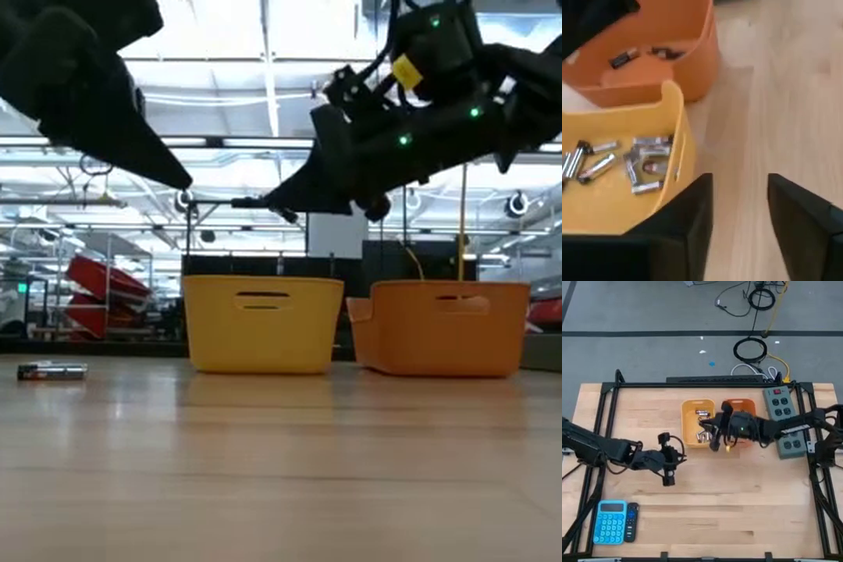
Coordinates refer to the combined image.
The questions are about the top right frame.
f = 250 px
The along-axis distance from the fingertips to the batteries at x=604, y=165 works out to 17 cm.
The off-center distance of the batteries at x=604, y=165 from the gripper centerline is 14 cm left.
